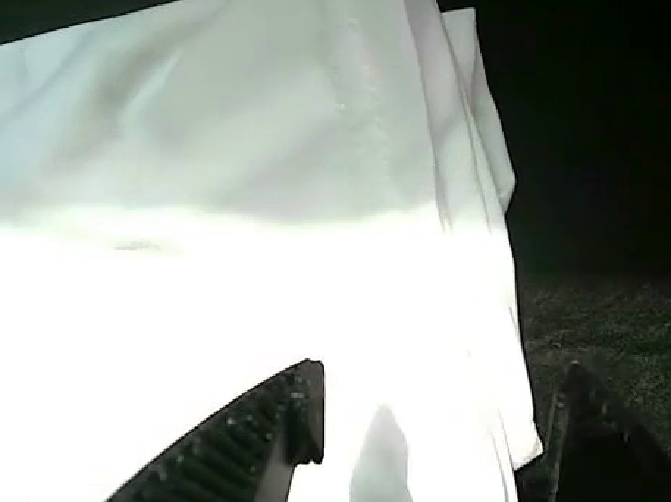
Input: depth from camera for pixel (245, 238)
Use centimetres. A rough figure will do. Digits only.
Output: 17
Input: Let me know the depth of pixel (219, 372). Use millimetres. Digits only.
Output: 176
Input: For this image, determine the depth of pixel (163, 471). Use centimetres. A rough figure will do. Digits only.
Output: 10
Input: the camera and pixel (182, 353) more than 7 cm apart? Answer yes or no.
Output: yes
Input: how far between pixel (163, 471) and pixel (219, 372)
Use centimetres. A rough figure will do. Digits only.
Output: 8
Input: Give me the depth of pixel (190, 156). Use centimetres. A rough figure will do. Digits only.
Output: 18
